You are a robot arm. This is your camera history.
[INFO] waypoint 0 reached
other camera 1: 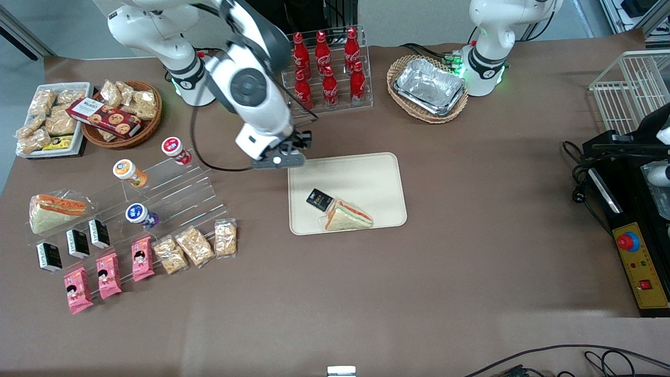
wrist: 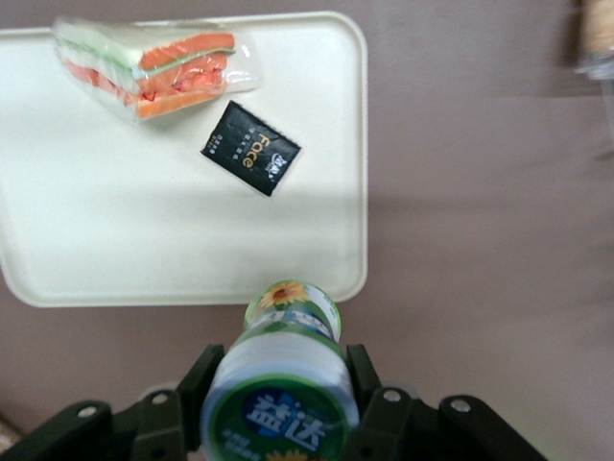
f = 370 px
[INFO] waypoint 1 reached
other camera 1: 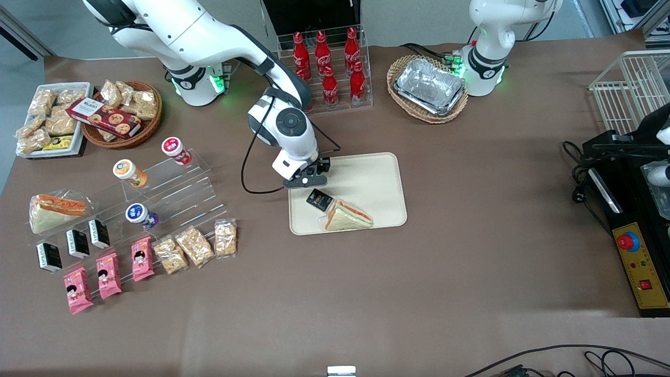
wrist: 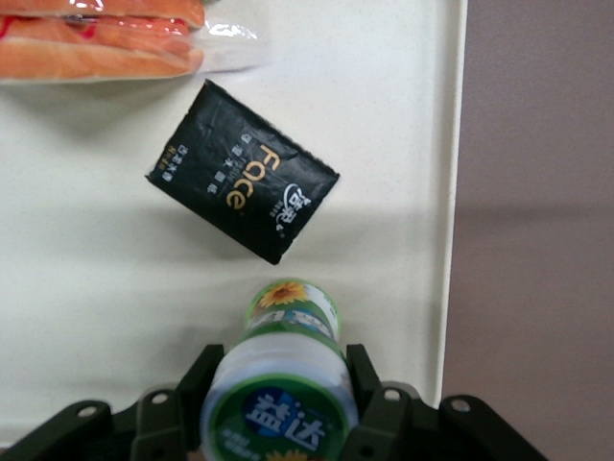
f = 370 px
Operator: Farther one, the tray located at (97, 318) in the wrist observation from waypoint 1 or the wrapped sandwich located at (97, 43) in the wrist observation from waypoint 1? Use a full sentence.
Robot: As for the tray located at (97, 318) in the wrist observation from waypoint 1 and the wrapped sandwich located at (97, 43) in the wrist observation from waypoint 1, the farther away is the tray.
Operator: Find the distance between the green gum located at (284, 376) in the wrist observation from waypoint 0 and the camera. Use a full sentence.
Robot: The green gum located at (284, 376) in the wrist observation from waypoint 0 has a depth from the camera of 11.0cm.
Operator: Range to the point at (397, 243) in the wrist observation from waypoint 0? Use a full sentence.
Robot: Along the camera's viewing axis, the point at (397, 243) in the wrist observation from waypoint 0 is 37.2cm out.
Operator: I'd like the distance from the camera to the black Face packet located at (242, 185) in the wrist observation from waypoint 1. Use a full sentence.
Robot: The black Face packet located at (242, 185) in the wrist observation from waypoint 1 appears at a camera distance of 16.6cm.
